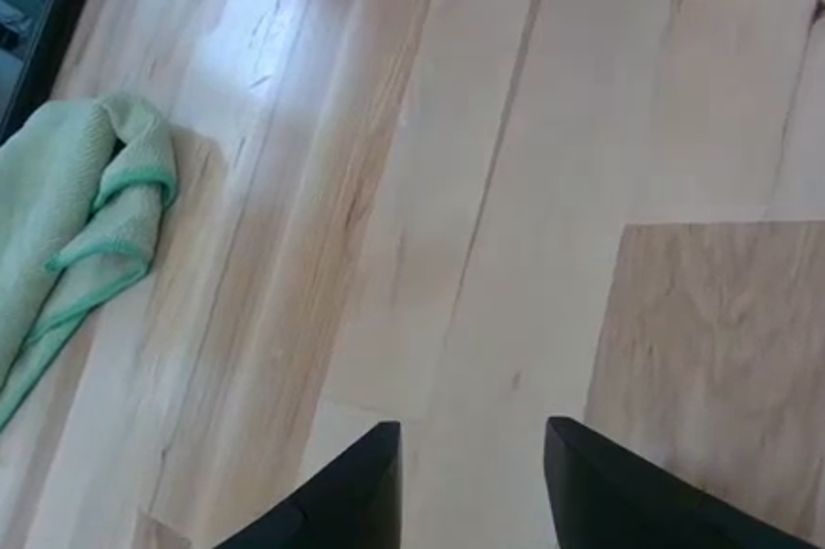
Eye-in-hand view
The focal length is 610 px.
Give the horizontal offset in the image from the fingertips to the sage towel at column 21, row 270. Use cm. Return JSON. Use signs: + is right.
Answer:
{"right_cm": -21.9}
